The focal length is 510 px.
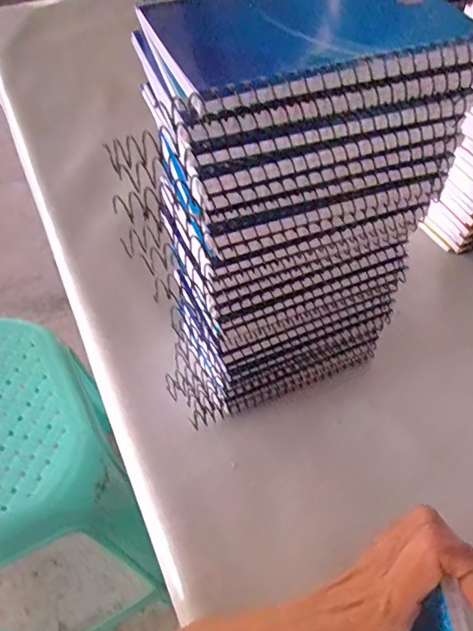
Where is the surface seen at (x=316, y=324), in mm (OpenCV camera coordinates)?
(53, 6, 333)

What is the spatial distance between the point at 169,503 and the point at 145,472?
0.091ft

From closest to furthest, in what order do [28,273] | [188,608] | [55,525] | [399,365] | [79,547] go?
[188,608], [399,365], [55,525], [79,547], [28,273]

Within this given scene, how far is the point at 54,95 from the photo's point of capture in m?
0.60

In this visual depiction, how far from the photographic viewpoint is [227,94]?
0.18m

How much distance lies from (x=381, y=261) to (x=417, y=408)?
131mm

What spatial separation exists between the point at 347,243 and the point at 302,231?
0.04 metres

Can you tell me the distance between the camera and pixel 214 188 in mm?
208

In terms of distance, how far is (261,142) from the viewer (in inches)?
7.93

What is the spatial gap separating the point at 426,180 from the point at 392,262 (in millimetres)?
68

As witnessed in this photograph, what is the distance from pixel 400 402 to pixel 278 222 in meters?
0.20

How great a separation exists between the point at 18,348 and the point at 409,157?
1.956 ft

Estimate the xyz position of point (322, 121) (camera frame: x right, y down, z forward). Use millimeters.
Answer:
(35, -79, 205)

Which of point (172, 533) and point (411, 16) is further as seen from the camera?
point (172, 533)

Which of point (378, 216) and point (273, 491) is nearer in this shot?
point (378, 216)

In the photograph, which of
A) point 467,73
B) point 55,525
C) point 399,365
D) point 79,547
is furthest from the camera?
point 79,547

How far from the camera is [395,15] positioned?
22.1cm

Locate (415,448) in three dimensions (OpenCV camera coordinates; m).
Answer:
(0.128, 0.095, 0.358)

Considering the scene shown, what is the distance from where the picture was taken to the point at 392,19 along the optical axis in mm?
220

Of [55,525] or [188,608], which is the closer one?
[188,608]

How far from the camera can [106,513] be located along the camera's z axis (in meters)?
0.61

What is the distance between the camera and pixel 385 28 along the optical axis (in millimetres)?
217

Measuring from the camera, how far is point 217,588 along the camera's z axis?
0.986ft
